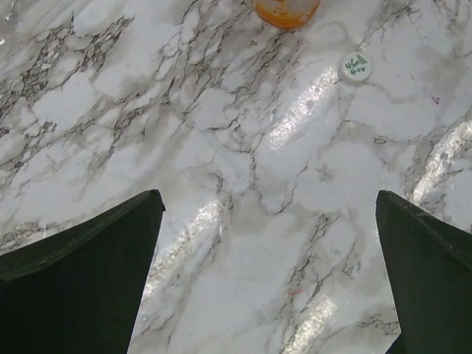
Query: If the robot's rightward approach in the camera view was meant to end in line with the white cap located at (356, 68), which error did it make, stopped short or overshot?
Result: Stopped short
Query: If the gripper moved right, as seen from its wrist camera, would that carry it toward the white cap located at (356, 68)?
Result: Yes
